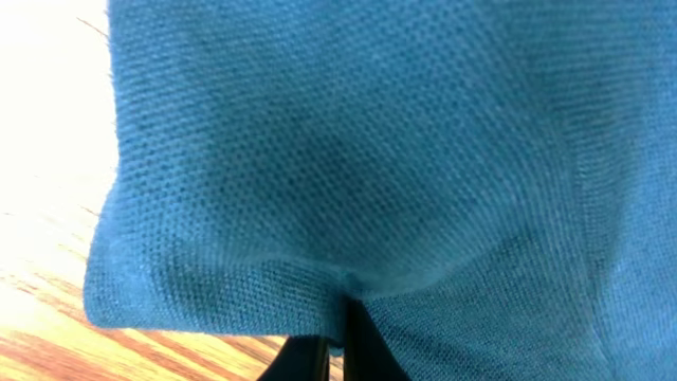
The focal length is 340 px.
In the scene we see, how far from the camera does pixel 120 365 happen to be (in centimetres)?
10.5

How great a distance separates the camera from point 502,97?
2.80 inches

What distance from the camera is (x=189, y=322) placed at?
0.259 feet

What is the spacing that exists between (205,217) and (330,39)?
1.69 inches

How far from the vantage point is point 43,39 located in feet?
0.213

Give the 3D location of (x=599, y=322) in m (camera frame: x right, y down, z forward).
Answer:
(0.080, 0.040, 0.104)

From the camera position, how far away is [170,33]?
6.3 cm

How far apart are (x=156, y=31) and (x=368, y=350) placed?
71mm

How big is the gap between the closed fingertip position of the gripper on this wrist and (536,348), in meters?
0.067

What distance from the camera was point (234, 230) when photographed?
7.2 centimetres

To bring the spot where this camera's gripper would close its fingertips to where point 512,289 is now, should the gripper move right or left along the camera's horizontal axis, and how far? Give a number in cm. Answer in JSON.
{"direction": "right", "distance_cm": 4.9}

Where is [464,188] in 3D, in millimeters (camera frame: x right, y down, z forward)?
(28, -1, 77)

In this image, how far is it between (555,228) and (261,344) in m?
0.088

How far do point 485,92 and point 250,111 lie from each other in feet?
0.157

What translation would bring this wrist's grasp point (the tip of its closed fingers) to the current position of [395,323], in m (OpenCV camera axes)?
(0.017, 0.005, 0.006)

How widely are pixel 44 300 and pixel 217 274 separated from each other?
5.6cm

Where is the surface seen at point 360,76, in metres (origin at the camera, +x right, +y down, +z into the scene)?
(0.004, -0.023, 0.068)

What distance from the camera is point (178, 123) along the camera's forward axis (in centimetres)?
6.7

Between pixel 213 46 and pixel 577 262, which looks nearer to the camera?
pixel 213 46

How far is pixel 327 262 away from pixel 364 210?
0.61 inches

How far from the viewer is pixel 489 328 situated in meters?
0.102

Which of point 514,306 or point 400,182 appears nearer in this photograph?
point 400,182

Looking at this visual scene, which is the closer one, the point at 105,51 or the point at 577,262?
the point at 105,51

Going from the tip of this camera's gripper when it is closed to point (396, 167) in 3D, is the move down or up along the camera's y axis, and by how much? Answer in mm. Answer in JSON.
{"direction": "up", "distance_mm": 39}

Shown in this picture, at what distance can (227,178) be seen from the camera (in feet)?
0.228
